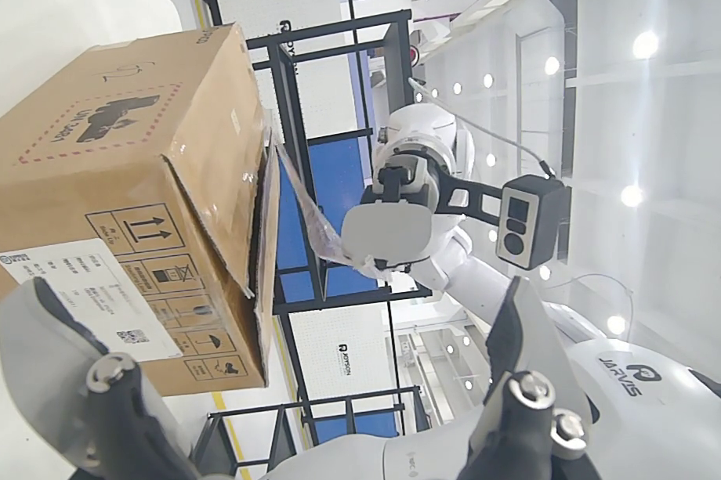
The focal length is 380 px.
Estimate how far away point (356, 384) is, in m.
3.743
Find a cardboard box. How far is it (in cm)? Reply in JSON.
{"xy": [131, 182], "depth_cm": 19.0}
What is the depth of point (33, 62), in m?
0.306
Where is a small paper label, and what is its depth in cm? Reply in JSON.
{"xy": [82, 274], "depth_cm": 23.6}
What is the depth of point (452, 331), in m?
5.633
